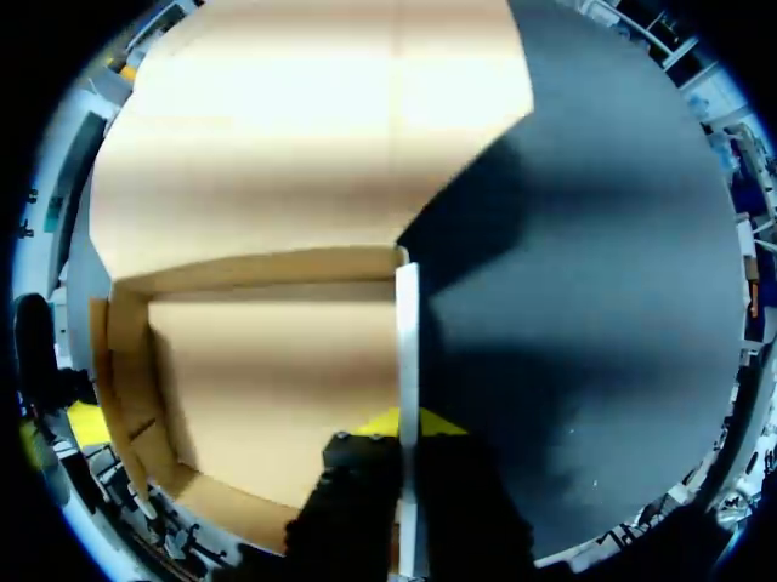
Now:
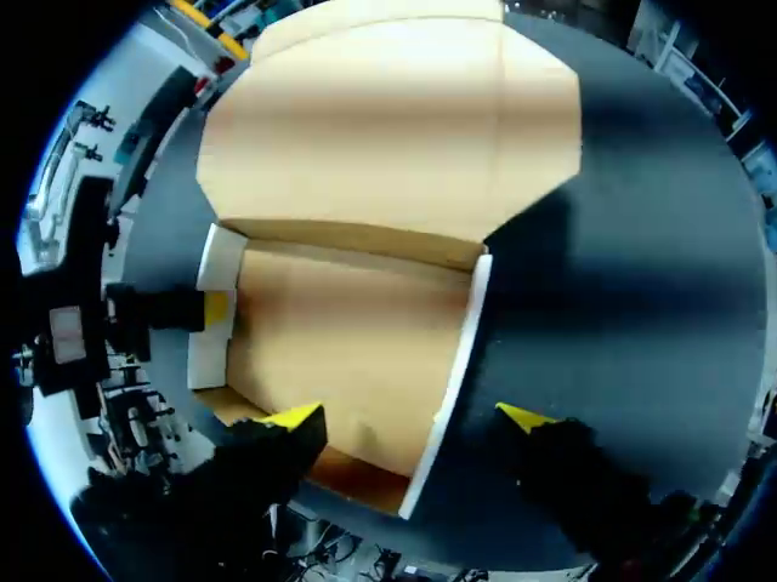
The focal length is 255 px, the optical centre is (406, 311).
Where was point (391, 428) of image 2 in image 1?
hidden
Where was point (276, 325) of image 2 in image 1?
[203, 390]
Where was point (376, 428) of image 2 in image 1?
hidden
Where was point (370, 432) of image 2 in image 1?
hidden
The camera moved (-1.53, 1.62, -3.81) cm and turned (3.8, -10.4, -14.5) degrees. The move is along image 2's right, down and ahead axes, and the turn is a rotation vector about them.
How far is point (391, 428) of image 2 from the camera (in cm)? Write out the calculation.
Match in image 1: hidden, so can't triangulate
Depth ≈ 14.8 cm
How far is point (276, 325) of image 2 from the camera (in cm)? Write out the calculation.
Match in image 1: (203, 390)
Lens distortion: too large to triangulate
Depth ≈ 17.2 cm
